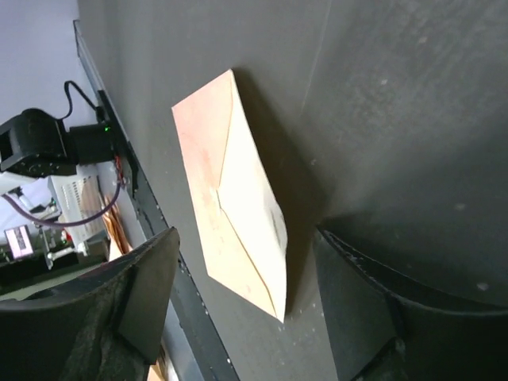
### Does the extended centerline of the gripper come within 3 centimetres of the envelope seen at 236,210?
no

